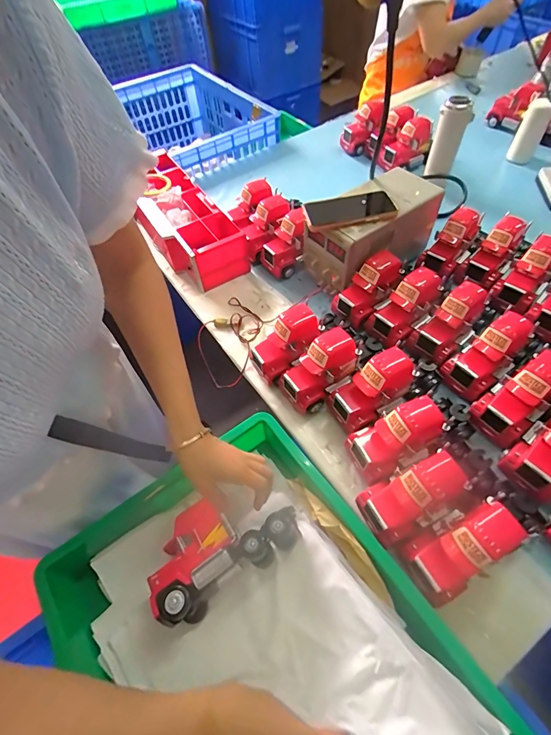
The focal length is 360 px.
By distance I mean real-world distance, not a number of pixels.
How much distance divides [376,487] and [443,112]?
915 mm

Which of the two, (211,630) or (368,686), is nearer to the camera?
(368,686)

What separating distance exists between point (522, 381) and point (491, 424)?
0.256 ft

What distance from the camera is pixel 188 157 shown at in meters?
1.074

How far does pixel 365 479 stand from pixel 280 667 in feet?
0.842

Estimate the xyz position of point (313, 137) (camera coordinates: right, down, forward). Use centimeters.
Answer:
(12.4, -75.6, 117.6)

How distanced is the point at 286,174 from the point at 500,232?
71.8 centimetres

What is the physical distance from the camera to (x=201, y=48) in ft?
6.532

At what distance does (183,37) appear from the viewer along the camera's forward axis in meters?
1.935

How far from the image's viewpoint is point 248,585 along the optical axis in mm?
481

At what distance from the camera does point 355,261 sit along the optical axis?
0.681m

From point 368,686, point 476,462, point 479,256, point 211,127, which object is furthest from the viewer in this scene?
point 211,127

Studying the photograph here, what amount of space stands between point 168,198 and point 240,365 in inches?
18.43

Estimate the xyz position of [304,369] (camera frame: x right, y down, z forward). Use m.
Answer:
(0.049, 0.004, 0.590)

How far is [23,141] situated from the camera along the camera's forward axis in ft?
0.649

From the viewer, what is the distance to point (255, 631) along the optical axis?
1.491ft

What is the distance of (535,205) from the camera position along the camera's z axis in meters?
0.925

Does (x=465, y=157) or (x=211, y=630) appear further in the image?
(x=465, y=157)

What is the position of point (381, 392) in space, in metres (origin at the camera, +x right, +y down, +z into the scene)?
(0.157, 0.038, 0.532)

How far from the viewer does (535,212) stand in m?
0.926

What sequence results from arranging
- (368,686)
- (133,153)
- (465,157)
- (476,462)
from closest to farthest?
(133,153) < (368,686) < (476,462) < (465,157)

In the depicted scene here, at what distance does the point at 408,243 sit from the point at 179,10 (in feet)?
7.132

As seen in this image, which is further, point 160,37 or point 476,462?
point 160,37
